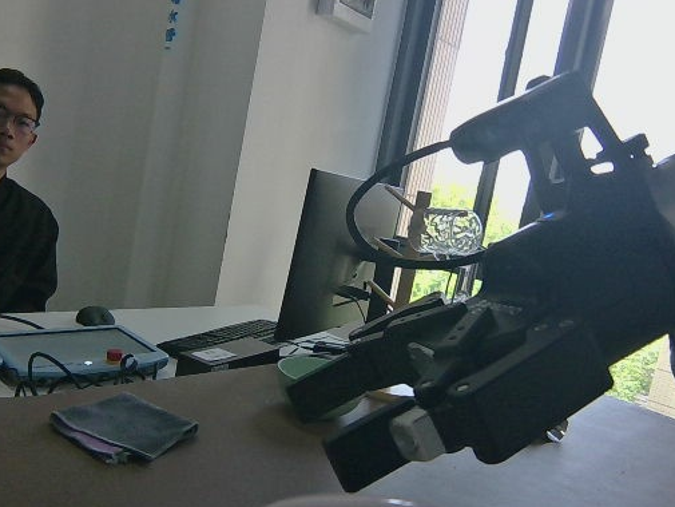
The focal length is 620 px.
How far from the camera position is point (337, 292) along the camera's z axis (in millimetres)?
1290

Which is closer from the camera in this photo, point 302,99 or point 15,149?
point 15,149

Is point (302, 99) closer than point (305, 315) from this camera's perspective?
No

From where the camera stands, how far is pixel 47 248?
1.718 metres

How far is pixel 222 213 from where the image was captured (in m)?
2.601

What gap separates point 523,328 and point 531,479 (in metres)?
0.612

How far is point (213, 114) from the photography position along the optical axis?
2.624m

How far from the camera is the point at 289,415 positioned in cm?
85.6

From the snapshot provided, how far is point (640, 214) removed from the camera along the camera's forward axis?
28.8 cm

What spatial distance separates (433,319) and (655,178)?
0.125m

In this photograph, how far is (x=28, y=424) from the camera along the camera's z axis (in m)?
0.669

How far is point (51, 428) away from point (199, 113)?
2.164 m

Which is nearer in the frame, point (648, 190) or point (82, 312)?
point (648, 190)

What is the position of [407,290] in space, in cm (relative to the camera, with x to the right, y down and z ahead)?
(11.6, 6.3, 104.7)

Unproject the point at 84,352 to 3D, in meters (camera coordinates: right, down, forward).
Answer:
(-0.481, 0.188, 1.161)

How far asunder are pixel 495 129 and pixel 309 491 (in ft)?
1.565

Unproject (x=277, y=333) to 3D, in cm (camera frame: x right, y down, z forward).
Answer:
(-10.9, 14.5, 112.0)

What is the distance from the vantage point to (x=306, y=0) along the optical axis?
267.1 centimetres

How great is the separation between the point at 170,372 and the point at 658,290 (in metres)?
1.083

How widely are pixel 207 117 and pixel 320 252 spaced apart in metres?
1.667

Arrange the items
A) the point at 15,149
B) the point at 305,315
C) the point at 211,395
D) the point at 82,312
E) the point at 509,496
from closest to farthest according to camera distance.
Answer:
the point at 509,496, the point at 211,395, the point at 305,315, the point at 82,312, the point at 15,149

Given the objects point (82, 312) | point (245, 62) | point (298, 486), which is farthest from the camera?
point (245, 62)

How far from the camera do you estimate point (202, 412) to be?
801 mm
